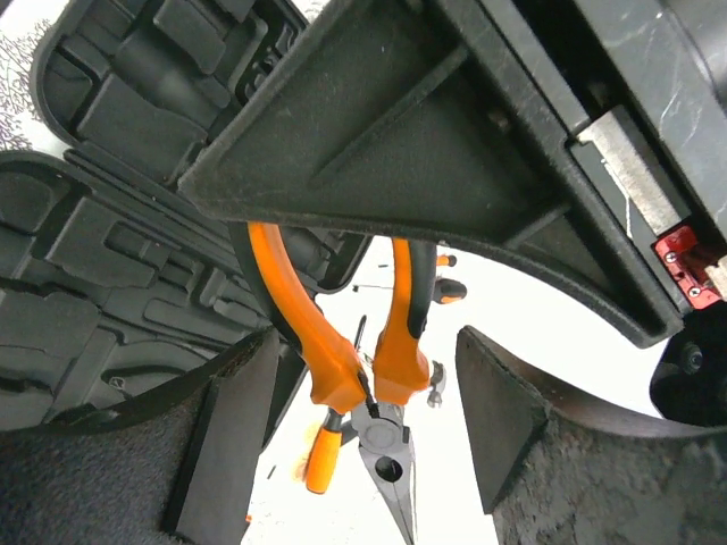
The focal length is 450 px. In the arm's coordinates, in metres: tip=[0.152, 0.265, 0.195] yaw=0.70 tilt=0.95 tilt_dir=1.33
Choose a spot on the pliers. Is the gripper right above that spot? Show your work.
Pliers: at (400, 366)
Where the gripper would land: (365, 333)
Offset right in the image ≈ -0.003 m
Offset up in the image ≈ -0.004 m
Image right, in the arm's axes = (cos(yaw), sin(yaw)) = (cos(0.70), sin(0.70)) = (0.765, 0.644)
Image up, in the arm's axes = (-sin(yaw), cos(yaw)) = (-0.644, 0.765)
Move = offset right × image right + offset up × image up = -0.003 × (0.765, 0.644) + (-0.004) × (-0.644, 0.765) = (0.000, -0.005) m
Target = tip + move = (0.152, 0.265) + (0.000, -0.005) = (0.152, 0.260) m
Length of the move = √(0.000² + (-0.005)²) = 0.005 m
Lined up (within 0.02 m)? 0.005 < 0.02, so yes
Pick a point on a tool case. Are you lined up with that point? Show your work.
Tool case: at (125, 290)
Where the gripper would land: (365, 333)
Offset right in the image ≈ -0.013 m
Offset up in the image ≈ -0.032 m, ignoring height (the point only appears above the landing spot because of the viewpoint)
Image right, in the arm's axes = (cos(yaw), sin(yaw)) = (cos(0.70), sin(0.70)) = (0.765, 0.644)
Image up, in the arm's axes = (-sin(yaw), cos(yaw)) = (-0.644, 0.765)
Move = offset right × image right + offset up × image up = -0.013 × (0.765, 0.644) + (-0.032) × (-0.644, 0.765) = (0.011, -0.033) m
Target = tip + move = (0.152, 0.265) + (0.011, -0.033) = (0.163, 0.232) m
Length of the move = √(0.011² + (-0.033)²) = 0.035 m
Lined up (within 0.02 m)? 0.035 ≥ 0.02, so no
